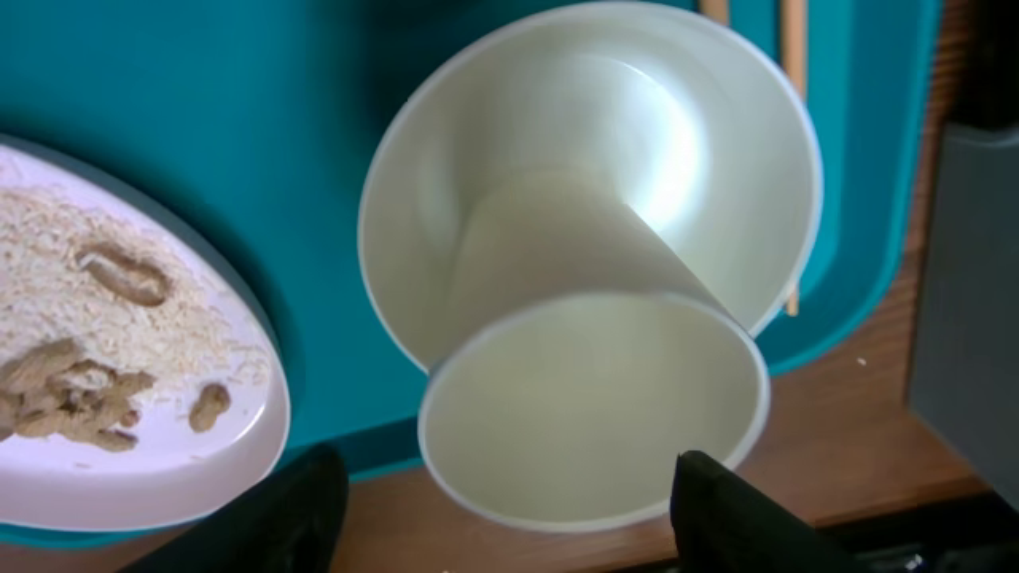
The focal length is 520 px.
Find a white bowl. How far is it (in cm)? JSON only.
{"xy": [613, 96], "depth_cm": 15.0}
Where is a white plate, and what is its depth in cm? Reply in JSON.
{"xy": [80, 487], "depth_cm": 23.4}
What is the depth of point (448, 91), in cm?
12.5
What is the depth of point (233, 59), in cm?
14.7
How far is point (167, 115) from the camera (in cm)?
15.4
